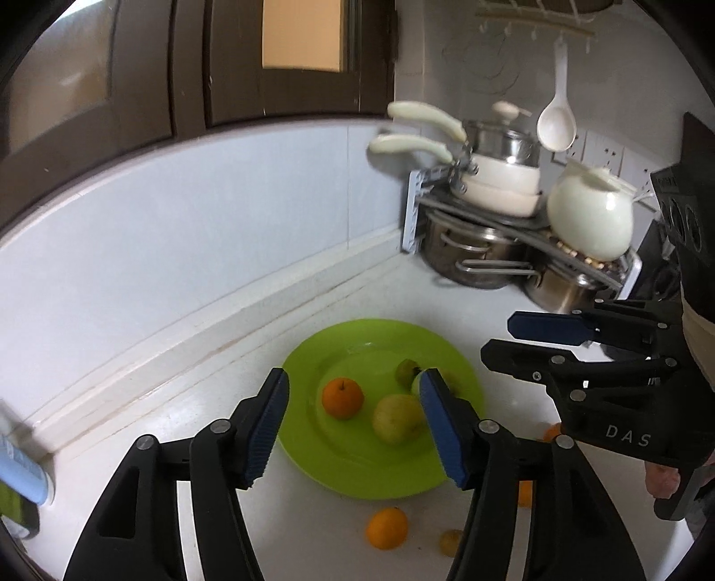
Q: Camera-to-counter at [277, 527] range?
A: 170 mm.
Q: distance camera point [368, 358]
A: 320 mm.
Q: Roughly how far is the counter at [277, 527] from point [334, 332] in the actual scene?
A: 229 mm.
Q: Point [288, 199] is how far from the camera?
A: 321 mm.
